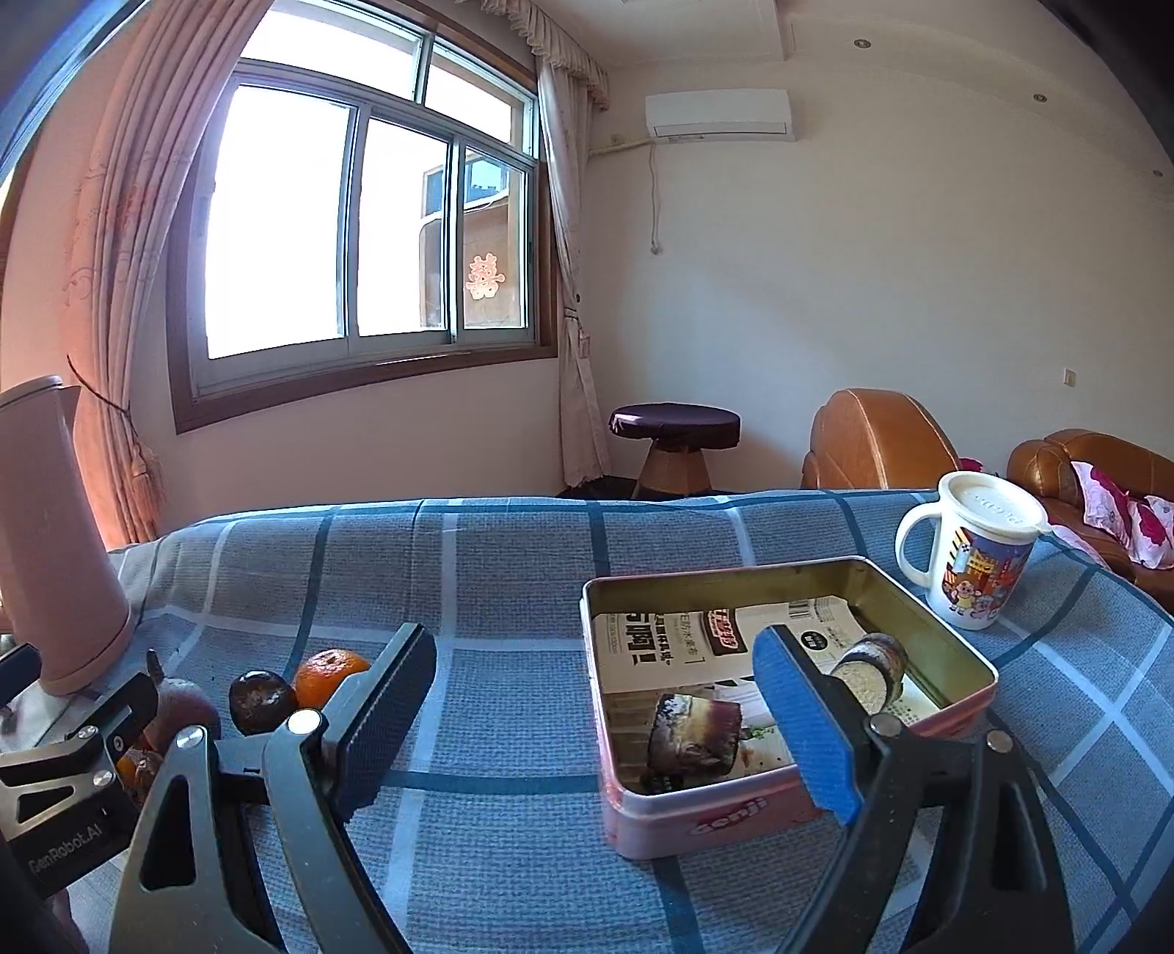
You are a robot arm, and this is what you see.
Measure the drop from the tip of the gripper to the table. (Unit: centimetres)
9.9 centimetres
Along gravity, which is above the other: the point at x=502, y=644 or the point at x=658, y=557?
The point at x=658, y=557
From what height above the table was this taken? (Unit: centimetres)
18.2 centimetres
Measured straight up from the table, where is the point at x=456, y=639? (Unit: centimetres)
0.0 centimetres
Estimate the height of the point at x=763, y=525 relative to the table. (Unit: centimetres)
4.4 centimetres
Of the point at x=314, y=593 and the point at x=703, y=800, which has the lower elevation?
The point at x=314, y=593
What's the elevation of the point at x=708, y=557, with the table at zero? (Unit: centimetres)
3.0 centimetres
